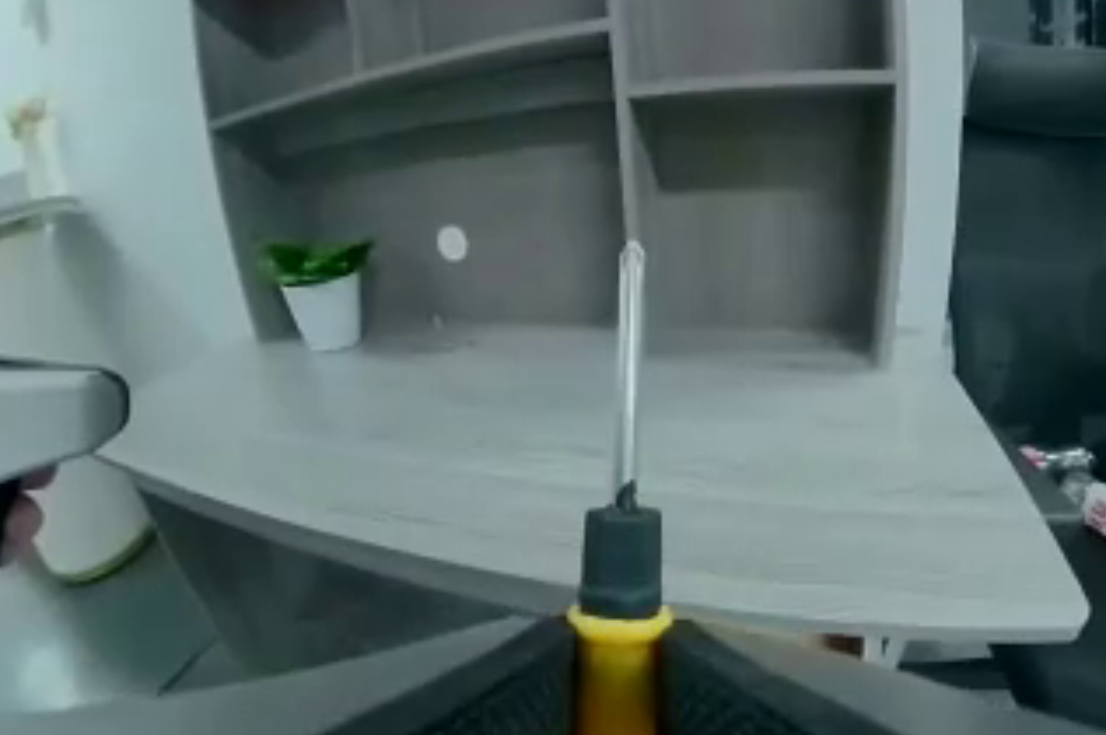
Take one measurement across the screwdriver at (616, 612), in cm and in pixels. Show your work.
True size: about 2.1 cm
Edges: (568, 612), (670, 612)
Size in pixels = 670 - 568 = 102 px
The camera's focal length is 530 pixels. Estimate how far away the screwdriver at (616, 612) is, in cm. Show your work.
Distance from the camera = focal length * true size / size in pixels = 530 * 2.1 / 102 = 10.9 cm
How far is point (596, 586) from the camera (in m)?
0.11
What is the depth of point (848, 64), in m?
0.51
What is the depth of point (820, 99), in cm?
51.3
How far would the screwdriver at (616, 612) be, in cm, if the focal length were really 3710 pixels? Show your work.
Distance from the camera = focal length * true size / size in pixels = 3710 * 2.1 / 102 = 76.4 cm
